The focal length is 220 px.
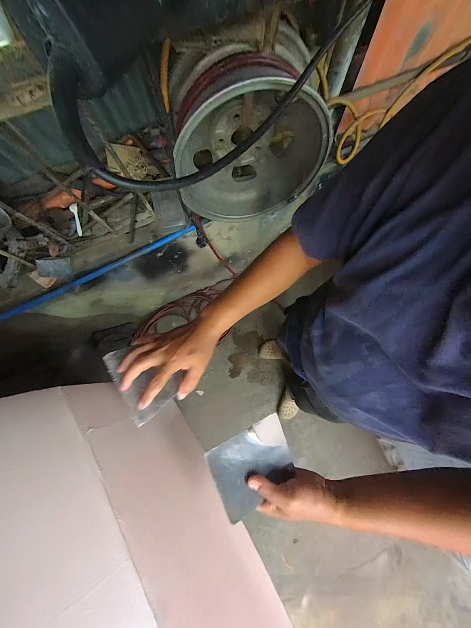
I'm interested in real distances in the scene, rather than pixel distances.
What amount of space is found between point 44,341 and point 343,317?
1611 mm

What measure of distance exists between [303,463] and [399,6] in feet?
6.042

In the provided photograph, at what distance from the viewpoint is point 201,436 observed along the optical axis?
1.394 metres

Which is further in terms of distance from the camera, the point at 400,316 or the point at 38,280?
the point at 38,280

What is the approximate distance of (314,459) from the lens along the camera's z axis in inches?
53.70

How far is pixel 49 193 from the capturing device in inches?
30.00

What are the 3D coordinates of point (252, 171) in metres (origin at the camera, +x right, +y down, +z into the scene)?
(0.055, -0.459, 0.705)

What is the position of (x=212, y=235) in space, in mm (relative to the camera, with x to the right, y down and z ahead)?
(-97, -334, 930)

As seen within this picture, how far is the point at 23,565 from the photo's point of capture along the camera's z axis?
0.231 m

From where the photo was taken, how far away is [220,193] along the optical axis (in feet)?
2.349

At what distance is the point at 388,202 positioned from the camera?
0.217 m

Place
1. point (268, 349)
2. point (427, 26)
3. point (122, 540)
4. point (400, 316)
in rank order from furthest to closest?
1. point (268, 349)
2. point (427, 26)
3. point (122, 540)
4. point (400, 316)

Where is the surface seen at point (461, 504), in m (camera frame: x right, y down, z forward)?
(0.302, 0.254, 0.292)

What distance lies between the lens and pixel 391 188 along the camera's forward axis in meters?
0.210

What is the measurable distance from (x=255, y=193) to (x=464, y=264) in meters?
0.660

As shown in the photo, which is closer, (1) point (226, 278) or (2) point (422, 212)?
(2) point (422, 212)

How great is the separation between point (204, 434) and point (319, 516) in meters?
1.227

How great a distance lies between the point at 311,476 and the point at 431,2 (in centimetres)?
113.2

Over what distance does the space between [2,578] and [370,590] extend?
7.292 ft

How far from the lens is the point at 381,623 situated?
1.346 metres

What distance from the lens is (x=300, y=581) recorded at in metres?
1.402

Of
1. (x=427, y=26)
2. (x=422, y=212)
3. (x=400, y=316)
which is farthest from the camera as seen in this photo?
(x=427, y=26)

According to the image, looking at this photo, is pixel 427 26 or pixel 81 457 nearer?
pixel 81 457
